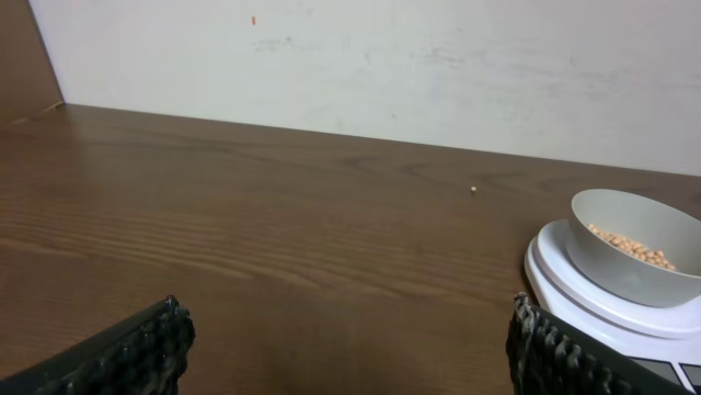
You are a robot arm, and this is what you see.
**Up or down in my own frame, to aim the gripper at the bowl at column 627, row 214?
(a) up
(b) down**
(b) down

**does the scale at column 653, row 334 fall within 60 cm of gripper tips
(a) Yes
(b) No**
(a) Yes

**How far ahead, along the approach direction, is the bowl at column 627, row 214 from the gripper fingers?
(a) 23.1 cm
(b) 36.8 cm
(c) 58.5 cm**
(a) 23.1 cm

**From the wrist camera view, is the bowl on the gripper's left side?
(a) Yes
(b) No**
(b) No

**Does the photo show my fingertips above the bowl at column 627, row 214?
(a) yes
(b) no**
(b) no

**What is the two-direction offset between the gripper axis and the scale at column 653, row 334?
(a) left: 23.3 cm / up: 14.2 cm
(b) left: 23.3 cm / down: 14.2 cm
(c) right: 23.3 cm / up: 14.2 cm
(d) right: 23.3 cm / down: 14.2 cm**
(d) right: 23.3 cm / down: 14.2 cm

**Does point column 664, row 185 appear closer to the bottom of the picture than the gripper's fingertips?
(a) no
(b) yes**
(a) no

